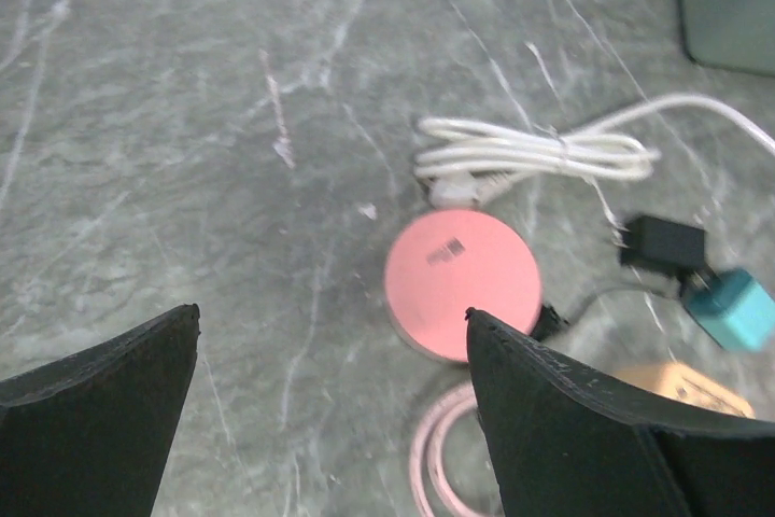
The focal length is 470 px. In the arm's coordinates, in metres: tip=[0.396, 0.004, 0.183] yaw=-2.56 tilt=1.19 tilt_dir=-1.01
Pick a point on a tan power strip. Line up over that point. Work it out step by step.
Tan power strip: at (668, 379)
Where the gripper would land: (325, 363)
Gap right in the picture ≈ 0.199 m
Gap up in the picture ≈ -0.011 m
Picture right, in the arm's axes = (cos(yaw), sin(yaw)) = (cos(-2.56), sin(-2.56)) = (-0.836, -0.549)
Picture up, in the arm's axes = (-sin(yaw), cos(yaw)) = (0.549, -0.836)
Move = gap right × picture right + gap up × picture up = 0.199 × (-0.836, -0.549) + (-0.011) × (0.549, -0.836) = (-0.172, -0.100) m
Target = tip + move = (0.396, 0.004) + (-0.172, -0.100) = (0.224, -0.096) m
Length of the move = √((-0.172)² + (-0.100)²) = 0.199 m
Already lined up (within 0.02 m)? 0.199 ≥ 0.02, so no
